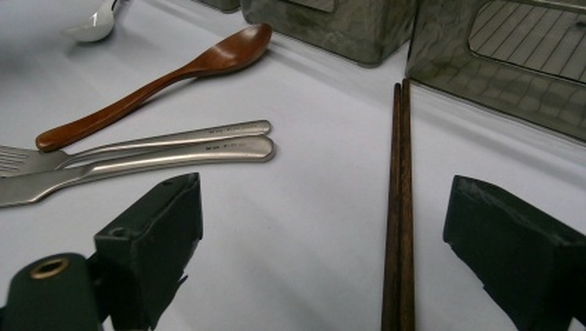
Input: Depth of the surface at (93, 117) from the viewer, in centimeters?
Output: About 20.6 cm from the camera.
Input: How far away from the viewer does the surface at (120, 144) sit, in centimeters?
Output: It's roughly 19.0 cm from the lens.
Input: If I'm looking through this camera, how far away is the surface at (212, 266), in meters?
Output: The camera is 0.136 m from the surface at (212, 266).
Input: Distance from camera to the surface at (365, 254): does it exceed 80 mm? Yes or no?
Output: yes
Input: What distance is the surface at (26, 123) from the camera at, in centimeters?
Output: Roughly 22.4 cm.
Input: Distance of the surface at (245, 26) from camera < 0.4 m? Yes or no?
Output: yes
